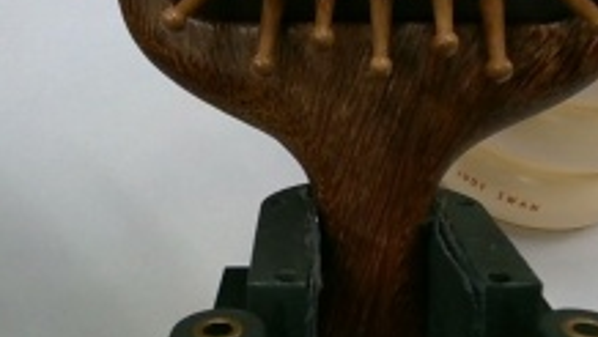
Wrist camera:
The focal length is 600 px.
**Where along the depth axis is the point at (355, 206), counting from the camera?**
around 8.1 cm

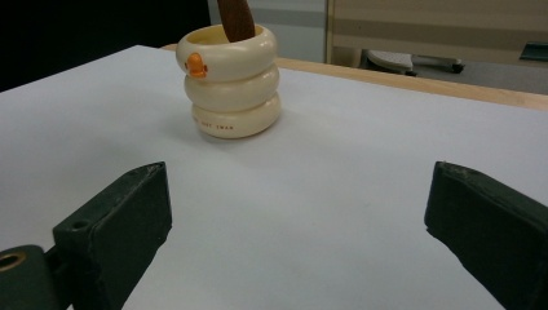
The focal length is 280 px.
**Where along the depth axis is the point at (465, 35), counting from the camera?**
around 114.4 cm

